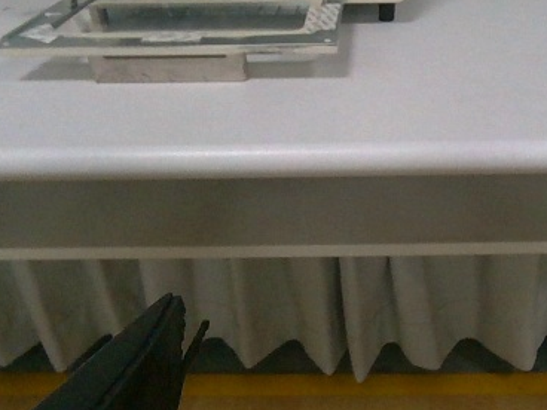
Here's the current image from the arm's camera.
Operator: Say the depth of the point at (149, 369).
Robot: 8.9 cm
Operator: Give an estimate of the distance between the point at (118, 100) and the point at (479, 33).
Robot: 39.4 cm
Operator: which one is more distant the point at (205, 45) or the point at (479, 33)
Robot: The point at (479, 33)
Operator: What's the distance between the point at (205, 45) and the point at (520, 24)?
Robot: 39.5 cm
